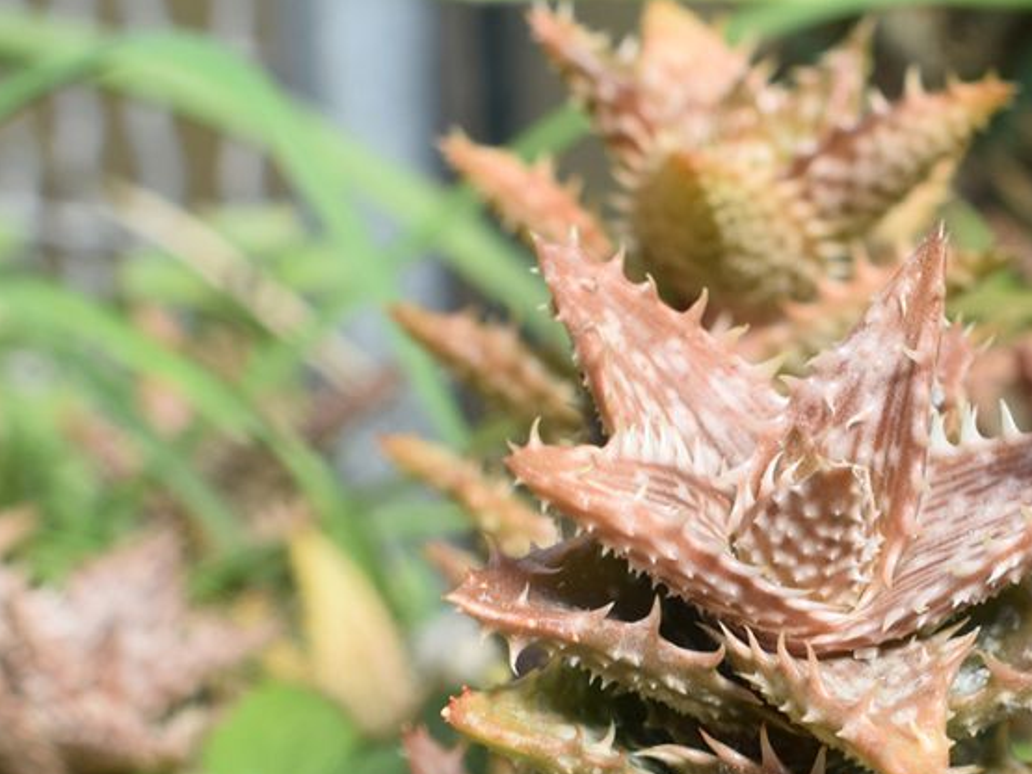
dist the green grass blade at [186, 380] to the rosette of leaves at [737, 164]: 14.7 cm
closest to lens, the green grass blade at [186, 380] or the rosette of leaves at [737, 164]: The rosette of leaves
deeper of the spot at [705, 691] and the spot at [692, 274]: The spot at [692, 274]
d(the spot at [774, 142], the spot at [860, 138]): 1.0 cm
